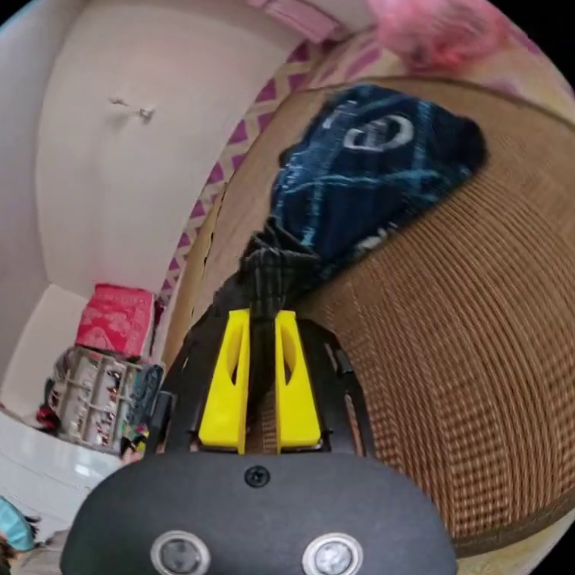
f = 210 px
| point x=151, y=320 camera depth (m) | 2.7 |
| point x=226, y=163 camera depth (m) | 1.8 |
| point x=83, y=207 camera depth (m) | 1.7 |
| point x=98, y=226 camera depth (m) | 1.9 |
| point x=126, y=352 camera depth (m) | 2.3 |
